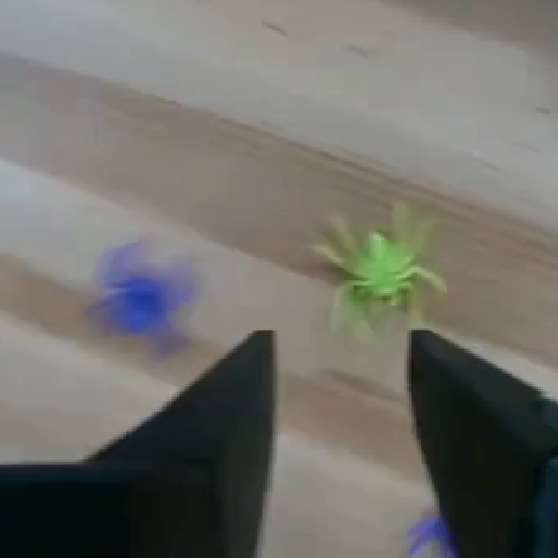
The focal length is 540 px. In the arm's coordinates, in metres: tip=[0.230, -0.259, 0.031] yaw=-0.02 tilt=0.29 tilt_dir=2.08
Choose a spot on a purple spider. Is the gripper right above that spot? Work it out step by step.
Purple spider: at (149, 292)
Going straight down, the gripper lands at: (358, 313)
Gap right in the picture ≈ -0.058 m
Gap up in the picture ≈ 0.005 m
Picture right, in the arm's axes = (cos(yaw), sin(yaw)) = (cos(-0.02), sin(-0.02)) = (1.000, -0.020)
Picture up, in the arm's axes = (-sin(yaw), cos(yaw)) = (0.020, 1.000)
Move = gap right · picture right + gap up · picture up = -0.058 · (1.000, -0.020) + 0.005 · (0.020, 1.000) = (-0.058, 0.006) m
Goal = tip + move = (0.230, -0.259) + (-0.058, 0.006) = (0.172, -0.253) m
Distance to move = √((-0.058)² + 0.006²) = 0.058 m
Lined up (within 0.02 m)? 0.058 ≥ 0.02, so no
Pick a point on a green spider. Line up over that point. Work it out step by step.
Green spider: at (378, 262)
Going straight down, the gripper lands at: (358, 313)
Gap right in the picture ≈ 0.006 m
Gap up in the picture ≈ 0.014 m
Picture right, in the arm's axes = (cos(yaw), sin(yaw)) = (cos(-0.02), sin(-0.02)) = (1.000, -0.020)
Picture up, in the arm's axes = (-sin(yaw), cos(yaw)) = (0.020, 1.000)
Move = gap right · picture right + gap up · picture up = 0.006 · (1.000, -0.020) + 0.014 · (0.020, 1.000) = (0.006, 0.014) m
Goal = tip + move = (0.230, -0.259) + (0.006, 0.014) = (0.236, -0.245) m
Distance to move = √(0.006² + 0.014²) = 0.015 m
Lined up to begin with (within 0.02 m)? 0.015 < 0.02, so yes
